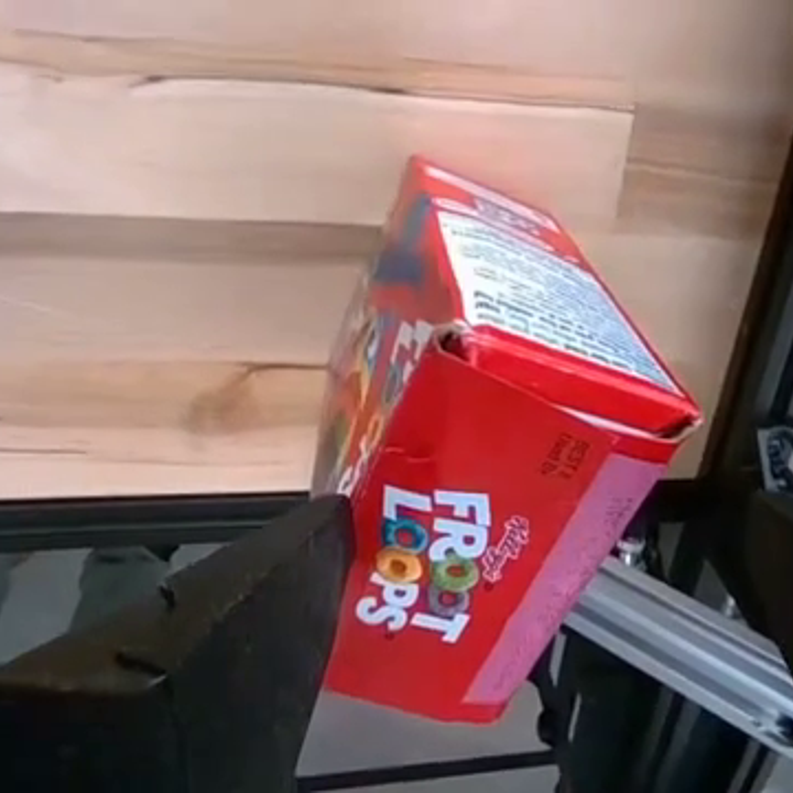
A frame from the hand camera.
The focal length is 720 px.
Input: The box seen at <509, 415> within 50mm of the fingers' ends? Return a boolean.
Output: True
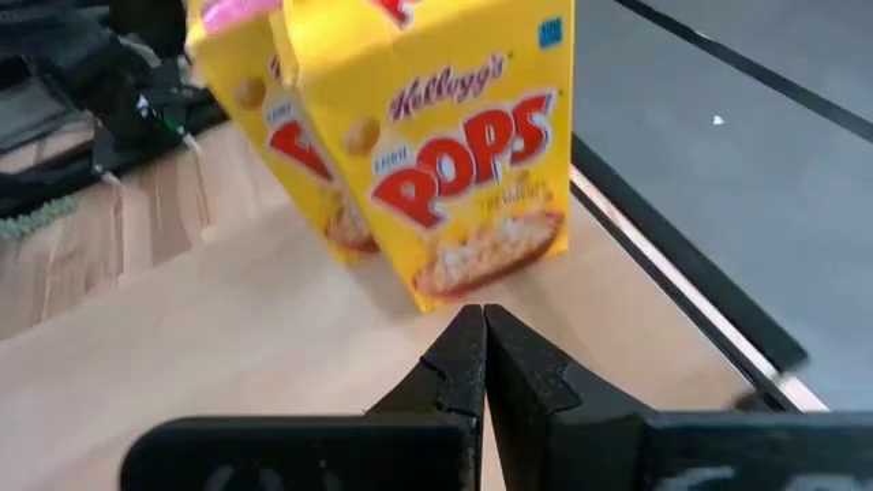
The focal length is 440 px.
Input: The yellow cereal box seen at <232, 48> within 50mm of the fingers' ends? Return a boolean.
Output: False
